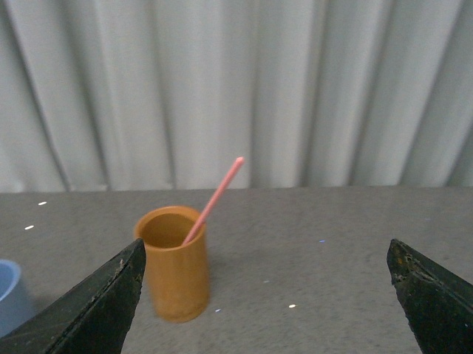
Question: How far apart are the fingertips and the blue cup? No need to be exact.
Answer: 33 cm.

